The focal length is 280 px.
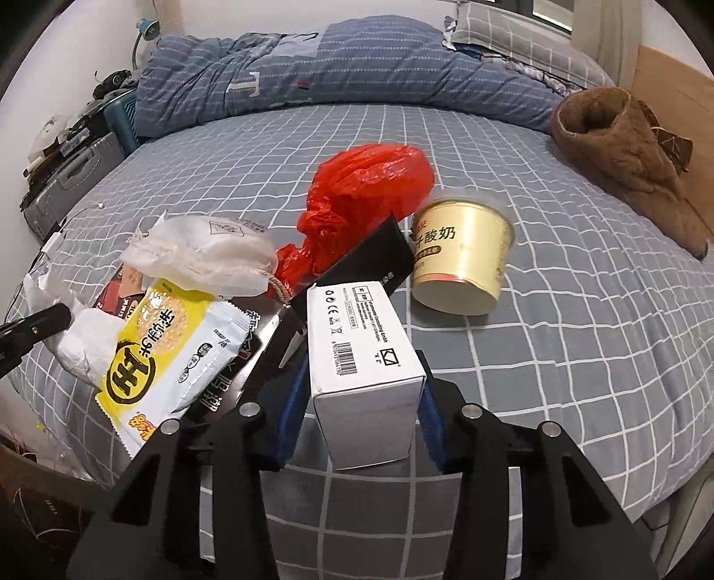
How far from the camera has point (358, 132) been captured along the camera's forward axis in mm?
505

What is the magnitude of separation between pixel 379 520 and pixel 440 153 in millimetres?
509

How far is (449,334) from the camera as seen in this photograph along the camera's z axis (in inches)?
7.90

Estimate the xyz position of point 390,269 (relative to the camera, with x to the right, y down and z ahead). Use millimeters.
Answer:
(21, -17, 219)

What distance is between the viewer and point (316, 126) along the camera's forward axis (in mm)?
548

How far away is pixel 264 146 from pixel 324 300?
497 mm

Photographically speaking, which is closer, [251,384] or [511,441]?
[511,441]

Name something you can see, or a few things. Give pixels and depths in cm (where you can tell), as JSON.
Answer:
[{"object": "yellow snack wrapper", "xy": [165, 348], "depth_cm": 12.7}, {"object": "white cardboard box", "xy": [362, 353], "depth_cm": 10.0}, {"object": "brown fleece garment", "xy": [634, 147]}, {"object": "gold yoghurt cup", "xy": [464, 263], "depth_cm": 16.8}, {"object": "red plastic bag", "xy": [357, 201], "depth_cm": 19.2}]

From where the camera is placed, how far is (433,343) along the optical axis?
0.645 feet

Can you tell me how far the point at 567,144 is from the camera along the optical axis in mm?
424

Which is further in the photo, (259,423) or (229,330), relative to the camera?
(229,330)

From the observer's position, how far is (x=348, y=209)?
0.655 ft

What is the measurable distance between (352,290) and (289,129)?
58.1cm

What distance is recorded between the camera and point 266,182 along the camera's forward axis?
364 millimetres

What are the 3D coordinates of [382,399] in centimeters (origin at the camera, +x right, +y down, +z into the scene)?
(0.6, 3.8, 9.1)

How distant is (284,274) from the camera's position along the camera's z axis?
0.686 ft

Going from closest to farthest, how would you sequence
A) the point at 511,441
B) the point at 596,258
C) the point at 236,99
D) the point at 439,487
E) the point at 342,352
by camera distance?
the point at 511,441 → the point at 342,352 → the point at 439,487 → the point at 596,258 → the point at 236,99

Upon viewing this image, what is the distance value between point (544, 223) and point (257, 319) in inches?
13.53
